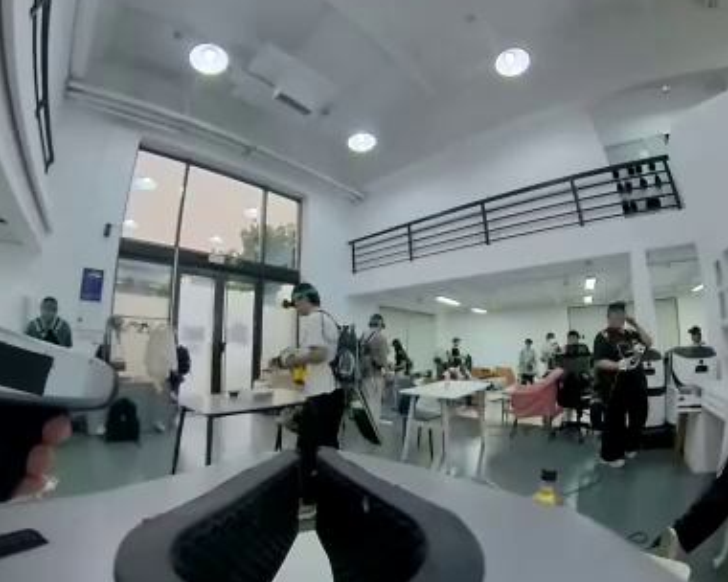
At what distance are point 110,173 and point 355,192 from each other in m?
4.925

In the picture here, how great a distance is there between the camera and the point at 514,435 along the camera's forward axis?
353.7 cm

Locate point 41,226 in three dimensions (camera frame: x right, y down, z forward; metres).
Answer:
(-3.900, -0.922, 2.201)

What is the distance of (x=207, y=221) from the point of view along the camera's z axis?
456.8 centimetres

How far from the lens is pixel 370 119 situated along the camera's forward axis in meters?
5.193

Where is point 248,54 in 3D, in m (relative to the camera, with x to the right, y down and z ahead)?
(-1.548, -3.640, 3.512)

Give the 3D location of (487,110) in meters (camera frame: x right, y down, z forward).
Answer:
(2.330, -3.240, 4.837)

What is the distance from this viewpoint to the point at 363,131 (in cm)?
532.7

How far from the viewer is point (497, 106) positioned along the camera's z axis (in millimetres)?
4738

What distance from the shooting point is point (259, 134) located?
5010mm

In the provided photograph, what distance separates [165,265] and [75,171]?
2.027 metres

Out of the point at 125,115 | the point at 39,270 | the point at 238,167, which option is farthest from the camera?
the point at 238,167

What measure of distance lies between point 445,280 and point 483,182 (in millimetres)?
1896

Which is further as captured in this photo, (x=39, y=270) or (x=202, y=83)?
(x=202, y=83)

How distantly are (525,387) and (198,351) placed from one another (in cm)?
485.0

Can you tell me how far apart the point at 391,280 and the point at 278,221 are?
102.78 inches

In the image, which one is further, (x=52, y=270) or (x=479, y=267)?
(x=479, y=267)

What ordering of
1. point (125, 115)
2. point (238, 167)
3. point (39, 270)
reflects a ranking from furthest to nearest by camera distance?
point (238, 167), point (125, 115), point (39, 270)

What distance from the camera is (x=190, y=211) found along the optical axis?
4340mm

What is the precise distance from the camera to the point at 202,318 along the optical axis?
4.246m

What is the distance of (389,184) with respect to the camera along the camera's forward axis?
6441 mm

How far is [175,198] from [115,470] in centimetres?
420.1

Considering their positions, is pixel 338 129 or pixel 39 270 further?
pixel 338 129
